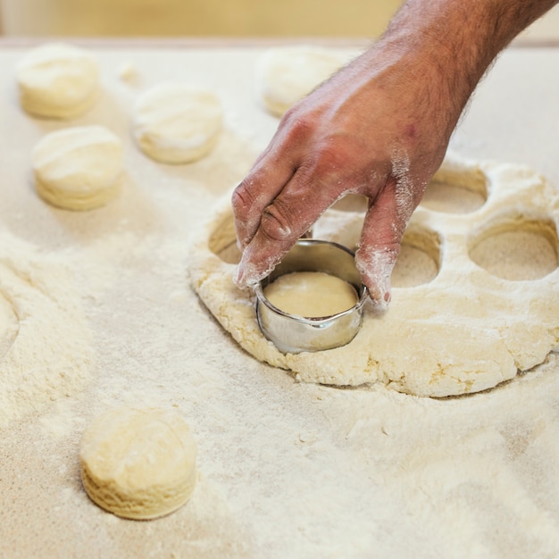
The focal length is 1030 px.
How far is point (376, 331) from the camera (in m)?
0.605
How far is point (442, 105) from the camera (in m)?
0.573
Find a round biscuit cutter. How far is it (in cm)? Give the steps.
Location: (312, 327)
Edge pixels: (289, 353), (336, 243)
Span in pixels = √((336 - 289)² + (353 - 243)²) = 120 px
Physical span ≈ 6.9 cm
Depth = focal length · physical span / span in pixels = 1030 · 6.9 / 120 = 59.2 cm
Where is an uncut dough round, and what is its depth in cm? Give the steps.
Location: (138, 462)
Edge pixels: (79, 451), (196, 472)
Span in pixels = √((196 - 79)² + (472 - 451)²) = 119 px
Physical span ≈ 6.1 cm
Depth = focal length · physical span / span in pixels = 1030 · 6.1 / 119 = 52.8 cm
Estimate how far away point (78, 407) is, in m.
0.584
